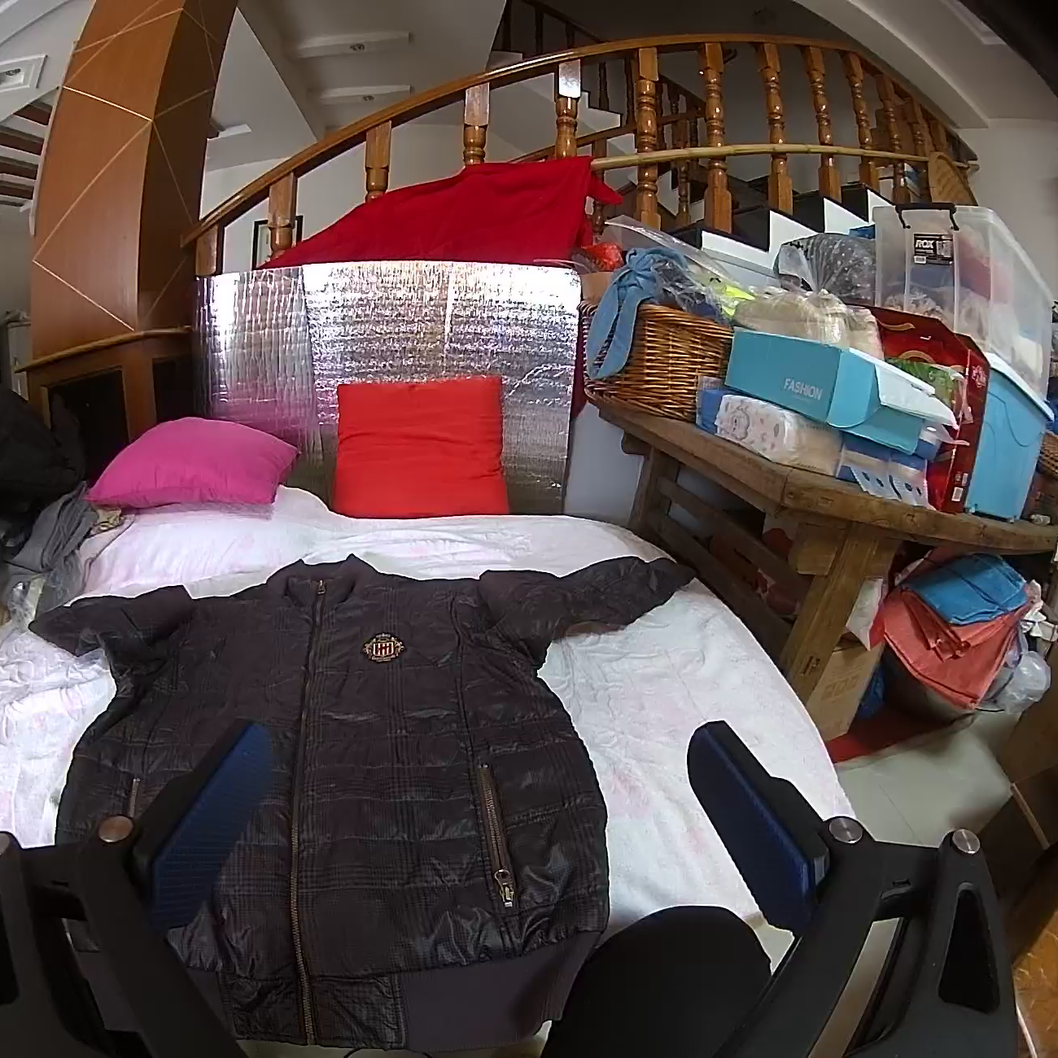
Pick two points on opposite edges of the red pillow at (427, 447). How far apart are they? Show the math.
Real span: about 36.9 cm
Endpoints: (337, 451), (502, 445)
Apparent span = sqrt((502 - 337)^2 + (451 - 445)^2) = 165 px
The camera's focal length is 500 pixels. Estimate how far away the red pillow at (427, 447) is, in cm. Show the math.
Distance from the camera = focal length * real span / apparent span = 500 * 36.9 / 165 = 111.8 cm
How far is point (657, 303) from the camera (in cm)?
72.3
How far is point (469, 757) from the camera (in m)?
0.417
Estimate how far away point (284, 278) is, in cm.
96.1
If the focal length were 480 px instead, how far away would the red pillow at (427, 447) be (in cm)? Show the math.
Distance from the camera = focal length * real span / apparent span = 480 * 36.9 / 165 = 107.3 cm
